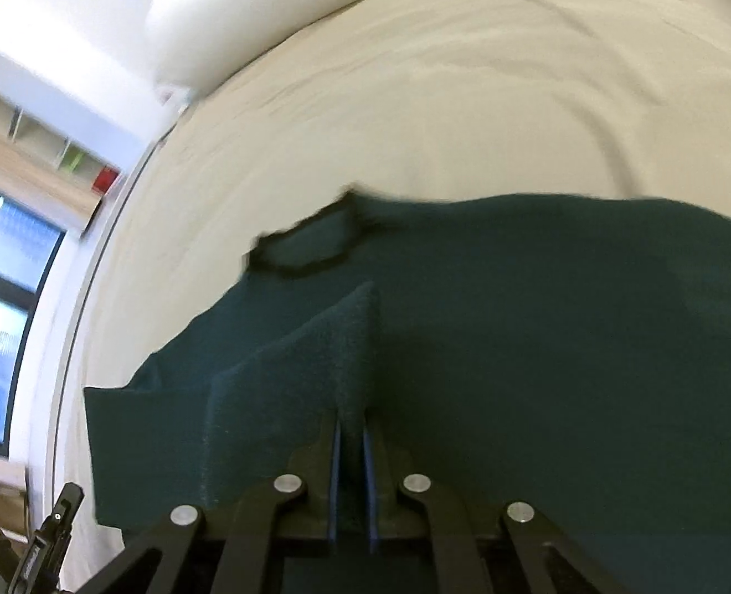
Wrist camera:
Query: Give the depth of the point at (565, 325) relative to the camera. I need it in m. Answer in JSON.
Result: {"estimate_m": 0.123}
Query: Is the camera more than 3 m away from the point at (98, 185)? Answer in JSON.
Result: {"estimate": false}
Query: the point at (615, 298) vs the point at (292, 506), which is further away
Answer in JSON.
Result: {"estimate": "point at (615, 298)"}
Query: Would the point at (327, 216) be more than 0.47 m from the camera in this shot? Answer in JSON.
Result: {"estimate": false}
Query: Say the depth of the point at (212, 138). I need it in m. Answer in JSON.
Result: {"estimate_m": 0.535}
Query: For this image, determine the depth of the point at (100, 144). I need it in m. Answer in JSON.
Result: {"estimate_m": 1.299}
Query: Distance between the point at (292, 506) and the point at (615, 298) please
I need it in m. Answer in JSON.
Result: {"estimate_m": 0.139}
